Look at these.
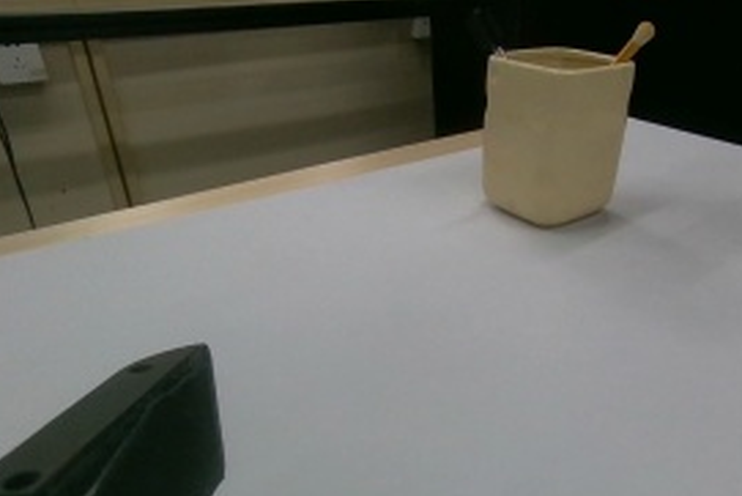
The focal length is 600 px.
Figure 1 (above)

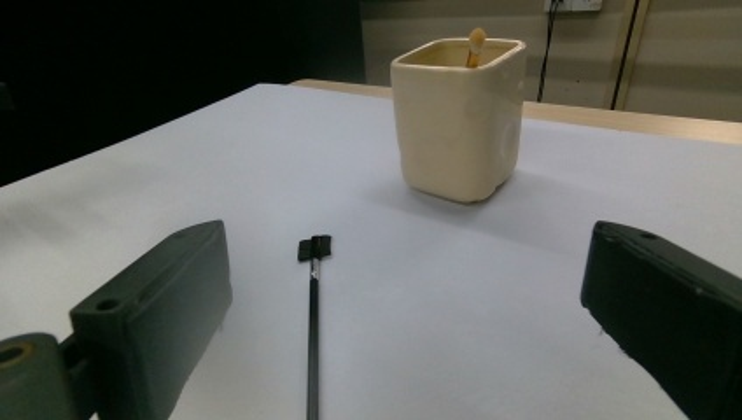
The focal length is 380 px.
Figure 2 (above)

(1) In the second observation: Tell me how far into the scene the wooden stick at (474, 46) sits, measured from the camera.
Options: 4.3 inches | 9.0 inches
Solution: 9.0 inches
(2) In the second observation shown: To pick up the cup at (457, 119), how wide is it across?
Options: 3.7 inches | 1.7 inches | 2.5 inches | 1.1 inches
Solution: 3.7 inches
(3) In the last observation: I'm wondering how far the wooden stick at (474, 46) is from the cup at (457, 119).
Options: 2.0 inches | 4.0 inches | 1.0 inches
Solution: 2.0 inches
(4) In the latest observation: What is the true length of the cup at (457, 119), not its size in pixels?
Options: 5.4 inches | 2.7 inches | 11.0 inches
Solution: 5.4 inches
